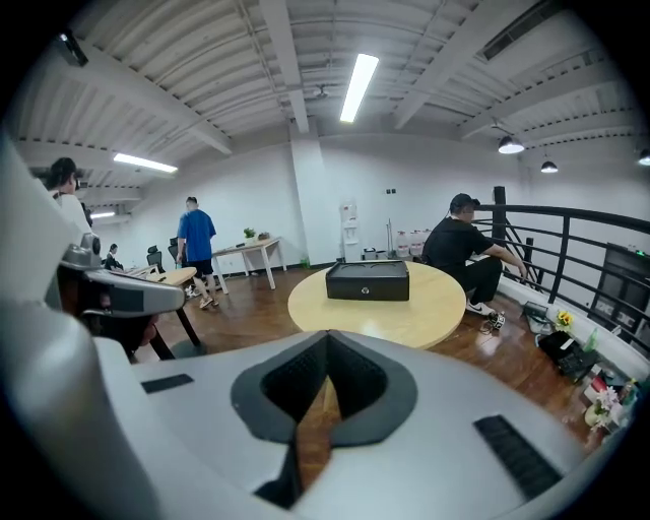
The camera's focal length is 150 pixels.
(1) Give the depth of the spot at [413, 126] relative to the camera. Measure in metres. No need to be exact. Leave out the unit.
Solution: 2.4
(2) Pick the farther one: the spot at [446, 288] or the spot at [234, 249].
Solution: spot at [234, 249]
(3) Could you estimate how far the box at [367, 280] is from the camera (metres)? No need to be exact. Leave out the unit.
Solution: 0.4
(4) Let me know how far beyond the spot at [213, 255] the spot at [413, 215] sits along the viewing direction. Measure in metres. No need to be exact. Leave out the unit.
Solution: 0.7
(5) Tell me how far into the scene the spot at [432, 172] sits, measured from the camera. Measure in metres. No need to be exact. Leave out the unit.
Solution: 2.7
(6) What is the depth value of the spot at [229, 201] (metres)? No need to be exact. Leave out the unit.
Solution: 2.8
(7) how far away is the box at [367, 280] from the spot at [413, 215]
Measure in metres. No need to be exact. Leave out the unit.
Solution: 3.2
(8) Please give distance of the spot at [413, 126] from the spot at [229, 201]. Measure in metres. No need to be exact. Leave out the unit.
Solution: 4.3
